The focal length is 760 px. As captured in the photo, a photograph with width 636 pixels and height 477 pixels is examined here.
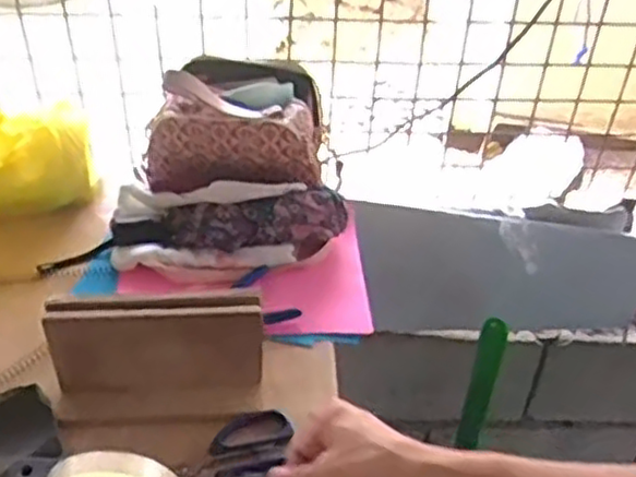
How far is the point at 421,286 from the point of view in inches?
50.69

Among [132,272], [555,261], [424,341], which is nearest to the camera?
[132,272]

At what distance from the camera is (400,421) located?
1.500 meters

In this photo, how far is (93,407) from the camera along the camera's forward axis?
2.444ft

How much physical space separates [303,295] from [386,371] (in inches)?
24.60

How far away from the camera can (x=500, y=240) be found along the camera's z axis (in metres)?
1.170

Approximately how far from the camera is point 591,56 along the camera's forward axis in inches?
41.82

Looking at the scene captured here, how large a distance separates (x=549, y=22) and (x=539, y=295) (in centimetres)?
46.1

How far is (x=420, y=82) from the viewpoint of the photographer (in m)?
1.077

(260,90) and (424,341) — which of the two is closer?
(260,90)

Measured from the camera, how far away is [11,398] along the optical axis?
28.61 inches

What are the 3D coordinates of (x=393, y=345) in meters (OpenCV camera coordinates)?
(0.136, 0.194, 1.392)

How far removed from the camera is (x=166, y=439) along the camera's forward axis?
0.735 m

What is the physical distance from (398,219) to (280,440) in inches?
21.77

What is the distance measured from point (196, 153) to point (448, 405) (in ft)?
2.655

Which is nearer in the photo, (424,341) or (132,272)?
(132,272)

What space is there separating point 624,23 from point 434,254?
438mm

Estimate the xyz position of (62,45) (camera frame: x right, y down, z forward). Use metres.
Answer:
(-0.338, -0.256, 0.989)

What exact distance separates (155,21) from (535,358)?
90.2 cm

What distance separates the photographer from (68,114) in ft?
3.302

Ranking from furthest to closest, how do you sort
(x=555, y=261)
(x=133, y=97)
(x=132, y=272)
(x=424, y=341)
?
1. (x=424, y=341)
2. (x=555, y=261)
3. (x=133, y=97)
4. (x=132, y=272)

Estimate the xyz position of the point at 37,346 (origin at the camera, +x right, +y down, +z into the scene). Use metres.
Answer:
(-0.286, 0.110, 0.768)

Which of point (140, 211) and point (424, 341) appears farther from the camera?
point (424, 341)
